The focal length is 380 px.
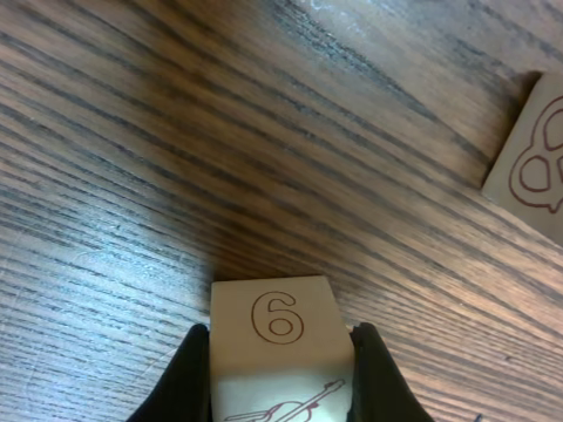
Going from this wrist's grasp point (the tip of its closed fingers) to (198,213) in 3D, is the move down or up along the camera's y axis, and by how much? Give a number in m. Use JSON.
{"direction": "up", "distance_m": 0.033}

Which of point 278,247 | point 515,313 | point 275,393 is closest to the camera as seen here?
point 275,393

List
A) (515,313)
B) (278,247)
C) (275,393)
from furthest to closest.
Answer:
(515,313) > (278,247) > (275,393)

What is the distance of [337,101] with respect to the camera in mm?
83

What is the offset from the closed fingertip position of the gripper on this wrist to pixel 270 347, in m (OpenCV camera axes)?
(0.000, -0.006, -0.017)

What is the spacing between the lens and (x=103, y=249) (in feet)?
0.299

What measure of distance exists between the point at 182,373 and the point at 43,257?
4.8cm

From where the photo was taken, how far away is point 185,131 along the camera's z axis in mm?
82

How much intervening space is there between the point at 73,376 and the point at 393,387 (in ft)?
0.301

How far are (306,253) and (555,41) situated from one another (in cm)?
7.4

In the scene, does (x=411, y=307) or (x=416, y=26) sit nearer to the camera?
(x=416, y=26)

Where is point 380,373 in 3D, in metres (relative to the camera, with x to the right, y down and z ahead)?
(0.018, 0.029, 0.069)

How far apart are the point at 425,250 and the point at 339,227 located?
2.6 centimetres

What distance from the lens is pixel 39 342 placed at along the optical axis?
0.332ft

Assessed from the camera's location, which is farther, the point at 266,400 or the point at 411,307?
the point at 411,307

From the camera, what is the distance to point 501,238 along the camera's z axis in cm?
10.6

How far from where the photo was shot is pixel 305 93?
3.21 inches

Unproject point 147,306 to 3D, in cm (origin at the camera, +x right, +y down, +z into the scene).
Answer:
(-3.6, 2.5, 10.0)

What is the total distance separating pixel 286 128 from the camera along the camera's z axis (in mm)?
84

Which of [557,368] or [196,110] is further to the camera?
[557,368]

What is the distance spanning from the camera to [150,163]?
0.084 m

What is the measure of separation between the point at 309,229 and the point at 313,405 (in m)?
0.040

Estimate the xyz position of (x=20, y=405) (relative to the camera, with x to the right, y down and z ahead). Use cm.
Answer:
(-7.7, 5.7, 11.0)

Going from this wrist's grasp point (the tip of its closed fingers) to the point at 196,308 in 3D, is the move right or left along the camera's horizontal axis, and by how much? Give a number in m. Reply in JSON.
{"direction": "left", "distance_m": 0.021}

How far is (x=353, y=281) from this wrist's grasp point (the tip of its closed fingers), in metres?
0.029

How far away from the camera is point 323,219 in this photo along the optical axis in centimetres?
9.6
